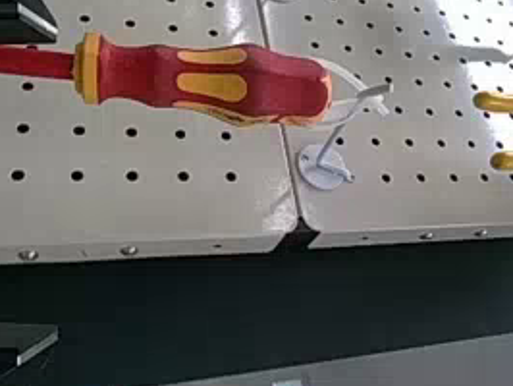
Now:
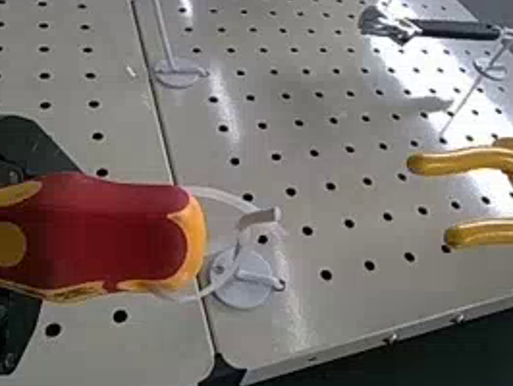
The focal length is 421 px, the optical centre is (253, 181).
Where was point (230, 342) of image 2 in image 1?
[310, 210]
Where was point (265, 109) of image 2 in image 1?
[351, 34]
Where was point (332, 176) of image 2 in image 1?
[401, 102]
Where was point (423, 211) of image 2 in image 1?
[471, 144]
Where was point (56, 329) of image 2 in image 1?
[186, 176]
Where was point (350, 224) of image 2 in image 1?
[409, 143]
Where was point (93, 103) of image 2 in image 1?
[209, 3]
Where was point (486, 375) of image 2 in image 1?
[493, 281]
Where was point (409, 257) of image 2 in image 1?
[453, 178]
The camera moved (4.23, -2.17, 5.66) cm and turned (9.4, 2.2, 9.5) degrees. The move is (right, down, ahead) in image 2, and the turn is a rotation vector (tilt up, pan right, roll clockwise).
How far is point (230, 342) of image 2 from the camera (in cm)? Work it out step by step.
In image 1: (310, 210)
Lens distortion: small
With the camera's turn undone = (310, 210) rotated by (-9.4, -2.2, -9.5) degrees = (305, 271)
Shift in x = 305 − 230 = 75 px
Pixels from centre = 305 − 253 = 52 px
Depth = (focal length × move right − pixels from centre × move ahead) / shift = (421 × 4.23 − 52 × 5.66) / 75 = (1780.83 − 294.32) / 75 = 1486.51 / 75 = 19.8 cm
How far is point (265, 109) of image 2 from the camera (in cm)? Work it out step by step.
In image 1: (351, 34)
Lens distortion: small
With the camera's turn undone = (351, 34) rotated by (-9.4, -2.2, -9.5) degrees = (312, 96)
Shift in x = 312 − 265 = 47 px
Pixels from centre = 312 − 253 = 59 px
Depth = (focal length × move right − pixels from centre × move ahead) / shift = (421 × 4.23 − 59 × 5.66) / 47 = (1780.83 − 333.94) / 47 = 1446.89 / 47 = 30.8 cm
